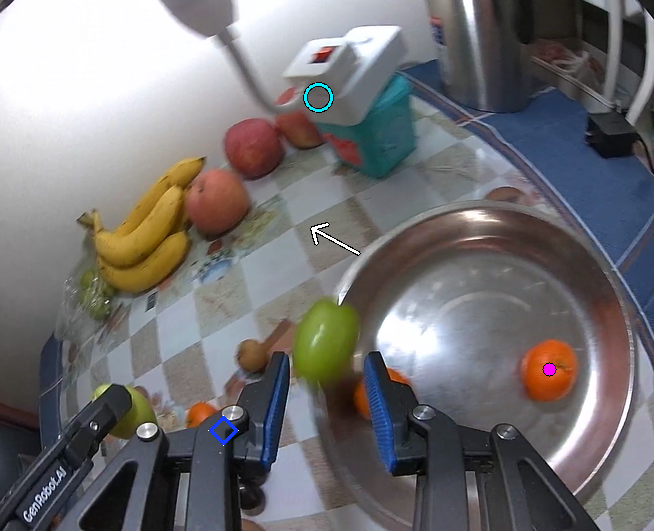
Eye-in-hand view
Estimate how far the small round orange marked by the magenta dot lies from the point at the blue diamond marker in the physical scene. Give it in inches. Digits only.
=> 6.8
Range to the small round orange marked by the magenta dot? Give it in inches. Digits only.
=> 4.8
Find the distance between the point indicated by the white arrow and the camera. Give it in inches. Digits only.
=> 10.7
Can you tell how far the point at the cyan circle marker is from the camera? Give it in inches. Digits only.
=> 7.1
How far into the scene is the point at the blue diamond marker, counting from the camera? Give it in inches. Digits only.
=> 2.6
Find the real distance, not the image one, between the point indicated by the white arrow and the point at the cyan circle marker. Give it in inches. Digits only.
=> 5.0
